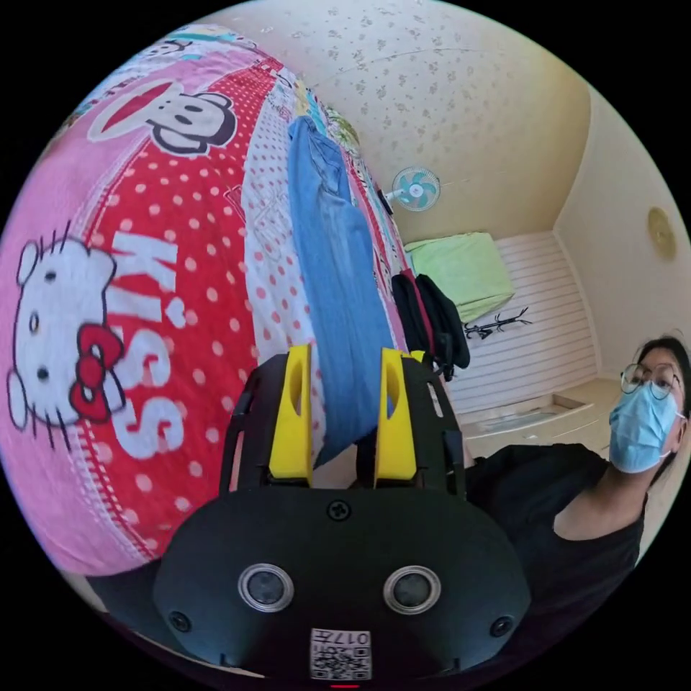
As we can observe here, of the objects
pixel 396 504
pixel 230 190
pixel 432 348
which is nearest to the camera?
pixel 396 504

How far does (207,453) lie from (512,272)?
3061 millimetres

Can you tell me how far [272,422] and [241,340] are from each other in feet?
0.22

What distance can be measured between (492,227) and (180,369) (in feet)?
9.68

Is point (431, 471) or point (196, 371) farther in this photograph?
point (196, 371)

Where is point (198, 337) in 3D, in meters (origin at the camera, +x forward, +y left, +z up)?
(0.092, 0.081, 0.008)

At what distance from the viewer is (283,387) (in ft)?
0.30

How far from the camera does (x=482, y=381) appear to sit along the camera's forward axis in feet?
7.30

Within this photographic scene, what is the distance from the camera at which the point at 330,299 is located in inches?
9.24

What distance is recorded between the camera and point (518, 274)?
1.95 meters

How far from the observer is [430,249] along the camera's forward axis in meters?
2.09

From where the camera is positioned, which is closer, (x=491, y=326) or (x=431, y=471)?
(x=431, y=471)

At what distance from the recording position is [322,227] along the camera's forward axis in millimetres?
263

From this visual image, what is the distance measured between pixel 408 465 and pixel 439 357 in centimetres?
70.0

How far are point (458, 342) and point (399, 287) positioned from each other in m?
0.30

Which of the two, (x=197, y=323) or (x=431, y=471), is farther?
(x=197, y=323)

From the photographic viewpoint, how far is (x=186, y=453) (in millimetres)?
77

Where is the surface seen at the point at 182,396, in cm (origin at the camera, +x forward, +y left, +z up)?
(7.9, 8.2, -2.1)

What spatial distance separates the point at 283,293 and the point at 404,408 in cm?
13.9

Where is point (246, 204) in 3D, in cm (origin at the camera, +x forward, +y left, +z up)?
(14.4, 9.5, 13.8)

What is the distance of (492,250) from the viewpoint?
183.9cm

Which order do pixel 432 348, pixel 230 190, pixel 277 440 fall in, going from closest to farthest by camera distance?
1. pixel 277 440
2. pixel 230 190
3. pixel 432 348

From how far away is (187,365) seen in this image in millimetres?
84
